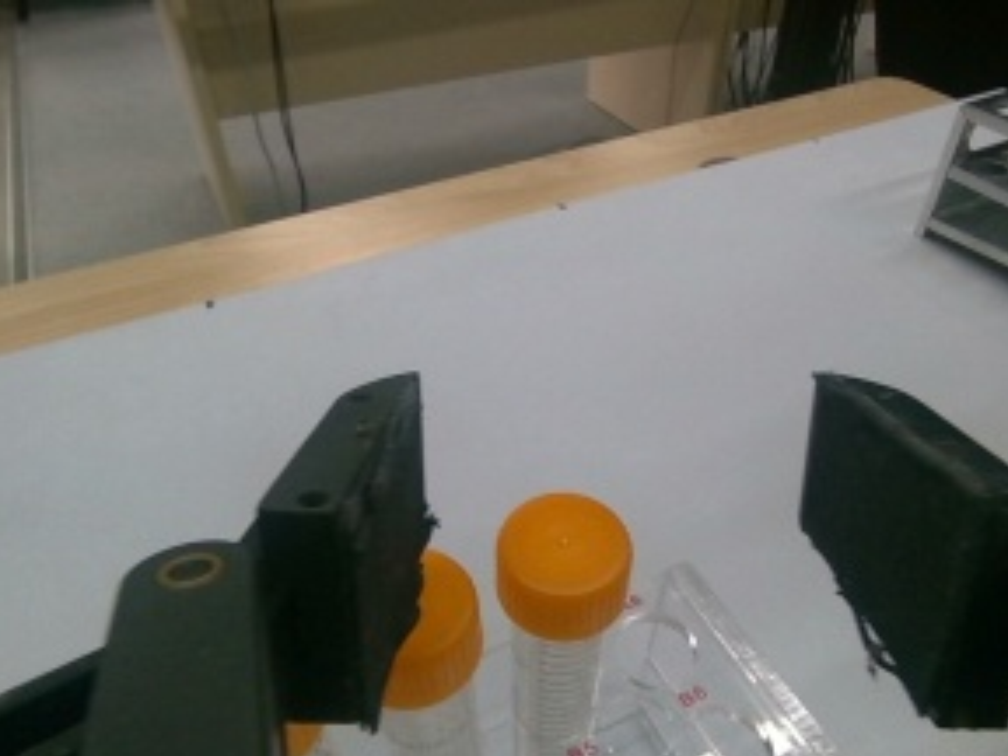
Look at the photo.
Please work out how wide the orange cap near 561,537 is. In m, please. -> 0.019
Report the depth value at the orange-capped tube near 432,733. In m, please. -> 0.117
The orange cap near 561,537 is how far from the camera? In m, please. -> 0.116
